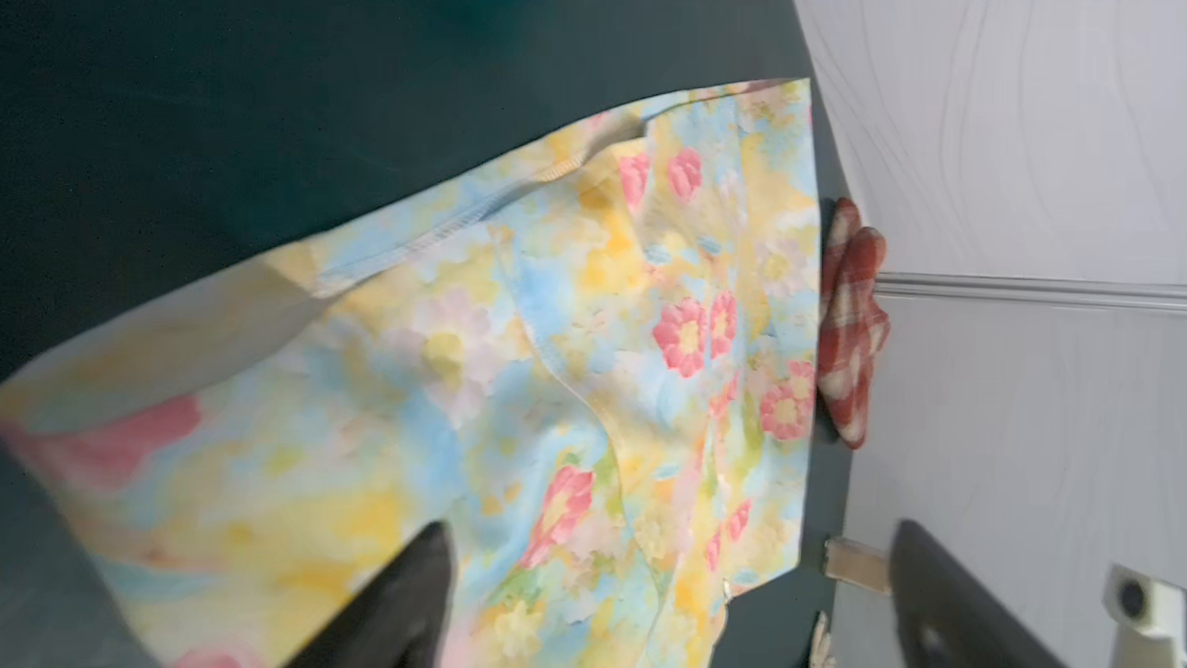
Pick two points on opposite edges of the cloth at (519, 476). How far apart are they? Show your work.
Real size ≈ 39.3 cm
Opposite edges: (137, 637), (813, 353)
Apparent size = √((813 − 137)² + (637 − 353)²) = 733 px
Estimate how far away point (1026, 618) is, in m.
0.653
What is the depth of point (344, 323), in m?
0.168
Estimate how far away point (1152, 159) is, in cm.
57.3
